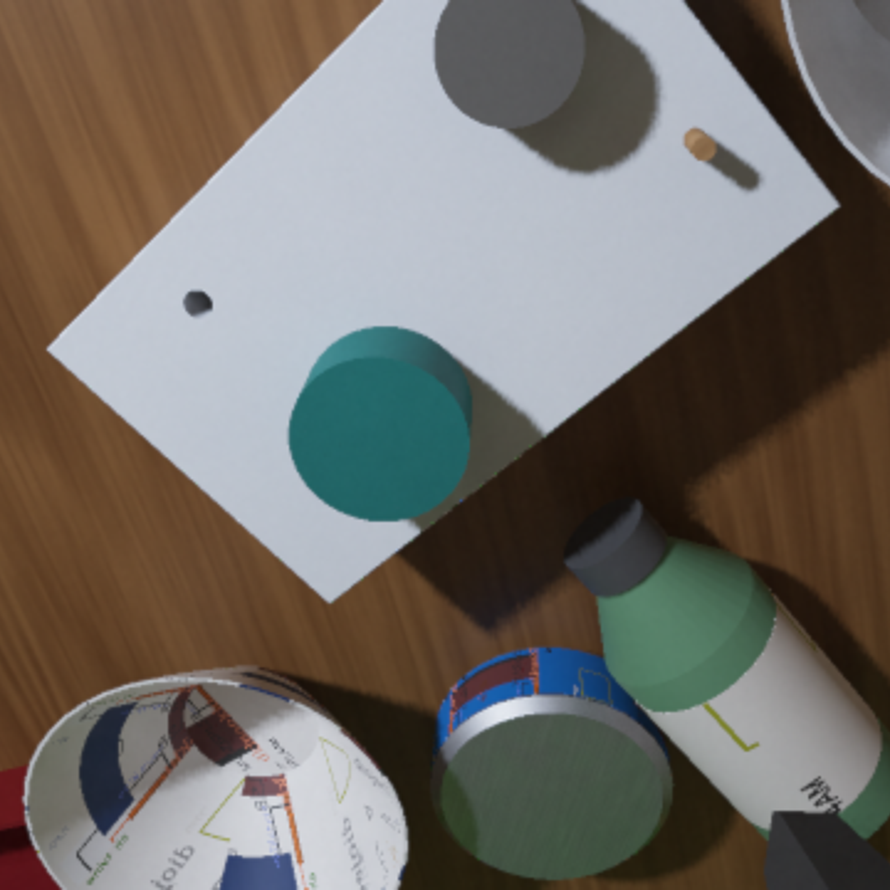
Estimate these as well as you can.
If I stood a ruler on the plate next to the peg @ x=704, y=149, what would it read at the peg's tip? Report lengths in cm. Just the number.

1.3

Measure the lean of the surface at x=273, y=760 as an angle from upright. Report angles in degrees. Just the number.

89

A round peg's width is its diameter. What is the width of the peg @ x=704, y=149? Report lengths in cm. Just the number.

0.5

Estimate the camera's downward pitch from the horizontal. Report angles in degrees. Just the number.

64

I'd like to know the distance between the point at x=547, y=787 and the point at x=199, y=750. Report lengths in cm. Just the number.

13.6

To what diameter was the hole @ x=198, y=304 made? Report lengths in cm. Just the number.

0.8

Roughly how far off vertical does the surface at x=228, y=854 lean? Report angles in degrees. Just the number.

35

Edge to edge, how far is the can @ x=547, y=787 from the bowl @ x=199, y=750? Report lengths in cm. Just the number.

2.0

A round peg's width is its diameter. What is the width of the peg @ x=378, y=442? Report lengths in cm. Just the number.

4.6

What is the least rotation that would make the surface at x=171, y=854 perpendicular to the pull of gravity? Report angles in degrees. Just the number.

55

